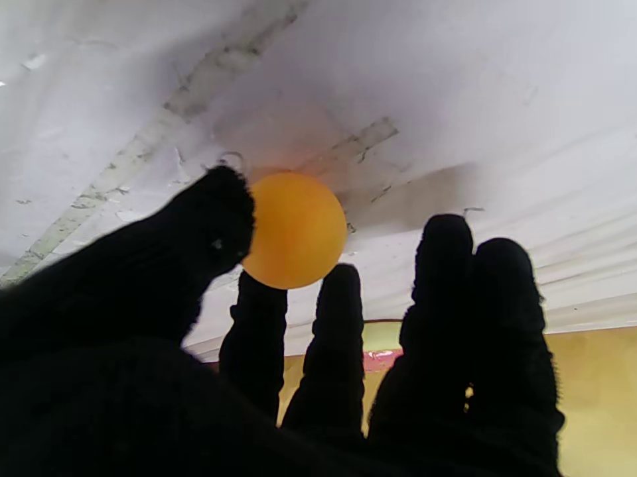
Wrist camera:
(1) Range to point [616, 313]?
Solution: It's about 33.2 cm away.
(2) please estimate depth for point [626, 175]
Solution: 14.2 cm from the camera.
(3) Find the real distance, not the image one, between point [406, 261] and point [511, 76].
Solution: The distance is about 12.2 cm.
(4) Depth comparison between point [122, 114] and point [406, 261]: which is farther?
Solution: The farther one is point [406, 261].
